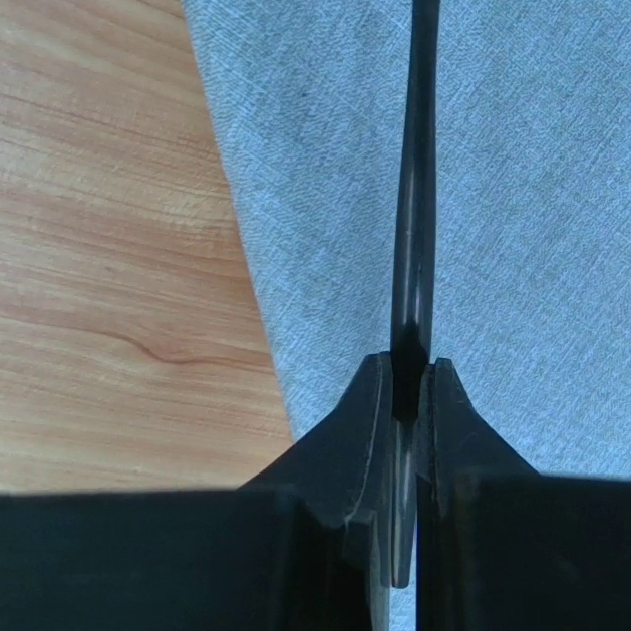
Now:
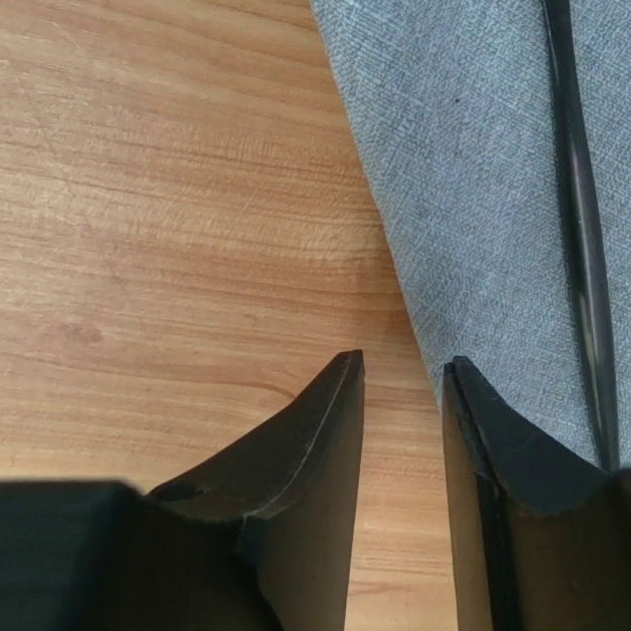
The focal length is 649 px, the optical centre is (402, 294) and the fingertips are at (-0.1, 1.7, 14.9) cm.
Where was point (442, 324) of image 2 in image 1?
[272, 289]
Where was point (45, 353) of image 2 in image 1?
out of view
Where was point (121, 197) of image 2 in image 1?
out of view
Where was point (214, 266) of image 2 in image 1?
[80, 219]
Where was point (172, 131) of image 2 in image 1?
[52, 92]
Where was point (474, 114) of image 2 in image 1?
[320, 110]
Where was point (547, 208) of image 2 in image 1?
[383, 202]
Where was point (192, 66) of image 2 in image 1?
[76, 37]
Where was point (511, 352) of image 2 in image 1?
[345, 332]
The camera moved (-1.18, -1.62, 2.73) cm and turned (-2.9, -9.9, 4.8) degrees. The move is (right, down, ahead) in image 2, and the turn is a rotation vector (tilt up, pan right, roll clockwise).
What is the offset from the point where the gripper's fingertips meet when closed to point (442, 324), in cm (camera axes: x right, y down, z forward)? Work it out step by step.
Match in image 1: (272, 289)
Lens distortion: small
With the camera's turn undone = (272, 289) rotated by (2.9, 9.9, -4.8) degrees = (384, 263)
Disparity in y = 263 − 324 = -61 px
Pixels from centre = 263 − 294 = -31 px
Depth = (focal length × move down − pixels from centre × move ahead) / disparity = (649 × (-1.62) − (-31) × 2.73) / (-61) = (-1051.38 − (-84.63)) / (-61) = -966.75 / (-61) = 15.8 cm
Right of the camera = (x − centre x) × depth / focal length = (442 − 402) × 15.8 / 649 = 1.0 cm
Down from the camera = (y − centre y) × depth / focal length = (324 − 294) × 15.8 / 649 = 0.7 cm
Offset = (right, down, depth) − fingertips = (1.0, 0.7, 15.8) − (-0.1, 1.7, 14.9) = (1.1, -1.0, 0.9) cm
Between the fingers? maybe
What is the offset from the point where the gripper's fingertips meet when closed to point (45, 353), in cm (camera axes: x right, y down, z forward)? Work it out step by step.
Match in image 1: out of view, so can't triangulate
Estimated depth ≈ 15.4 cm
Right of the camera = (x − centre x) × depth / focal length = (45 − 402) × 15.4 / 649 = -8.5 cm
Down from the camera = (y − centre y) × depth / focal length = (353 − 294) × 15.4 / 649 = 1.4 cm
Offset = (right, down, depth) − fingertips = (-8.5, 1.4, 15.4) − (-0.1, 1.7, 14.9) = (-8.4, -0.3, 0.5) cm
Between the fingers? no
